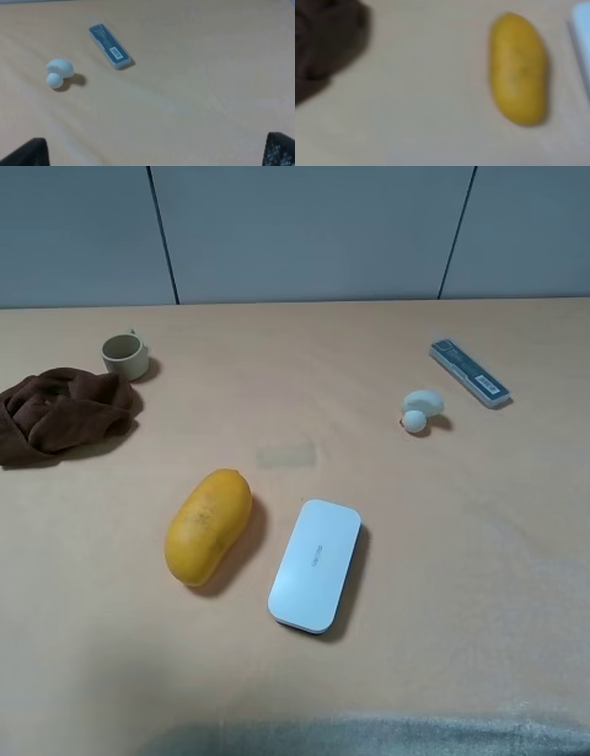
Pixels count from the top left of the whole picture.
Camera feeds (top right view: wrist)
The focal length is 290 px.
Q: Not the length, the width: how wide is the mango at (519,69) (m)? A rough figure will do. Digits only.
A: 0.07
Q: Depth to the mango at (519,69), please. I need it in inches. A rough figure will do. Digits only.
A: 14
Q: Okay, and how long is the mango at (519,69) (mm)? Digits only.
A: 138
